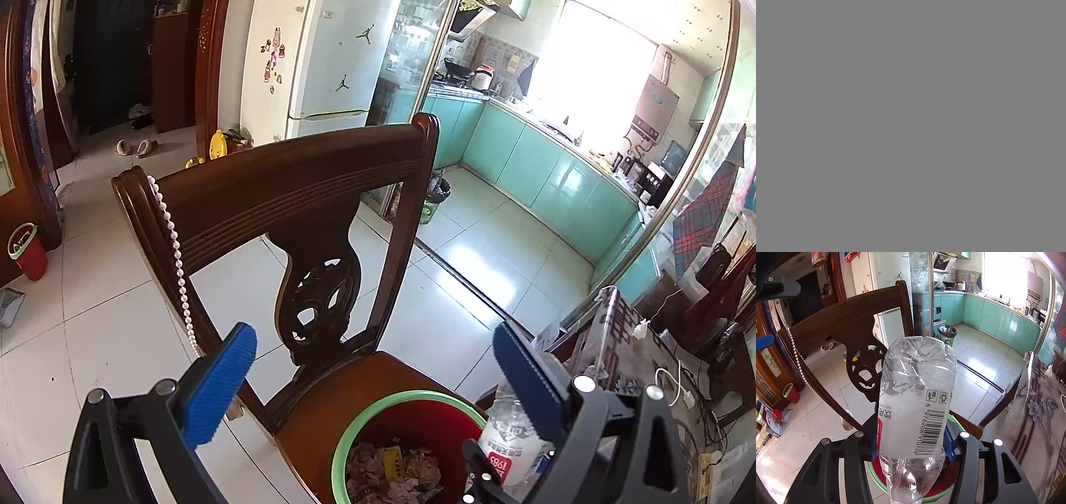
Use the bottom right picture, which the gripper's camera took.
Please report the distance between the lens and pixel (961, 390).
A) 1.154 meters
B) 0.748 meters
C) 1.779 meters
A

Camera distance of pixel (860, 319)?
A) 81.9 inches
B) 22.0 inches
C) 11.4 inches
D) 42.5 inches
C

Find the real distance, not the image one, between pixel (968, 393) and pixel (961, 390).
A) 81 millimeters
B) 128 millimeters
A

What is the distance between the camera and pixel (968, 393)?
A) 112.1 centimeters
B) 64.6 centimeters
A

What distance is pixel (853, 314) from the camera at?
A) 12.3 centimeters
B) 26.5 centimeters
B

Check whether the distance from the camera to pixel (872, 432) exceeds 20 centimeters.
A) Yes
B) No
B

